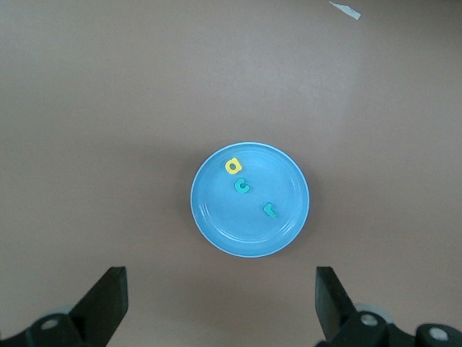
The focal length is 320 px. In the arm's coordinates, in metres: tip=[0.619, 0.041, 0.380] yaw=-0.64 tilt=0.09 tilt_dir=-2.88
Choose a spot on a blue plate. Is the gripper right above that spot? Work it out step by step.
Blue plate: pixel (224, 223)
Going straight down, the gripper lands at: (248, 154)
Error right in the picture ~ -0.043 m
Error up in the picture ~ -0.122 m
Picture right, in the arm's axes = (cos(yaw), sin(yaw)) = (cos(-0.64), sin(-0.64)) = (0.802, -0.597)
Picture up, in the arm's axes = (-sin(yaw), cos(yaw)) = (0.597, 0.802)
Move = error right * picture right + error up * picture up = -0.043 * (0.802, -0.597) + (-0.122) * (0.597, 0.802) = (-0.107, -0.072) m
New position = tip + move = (0.619, 0.041) + (-0.107, -0.072) = (0.512, -0.031) m
Length of the move = sqrt((-0.107)**2 + (-0.072)**2) = 0.129 m
Lined up (within 0.02 m)? 0.129 >= 0.02, so no
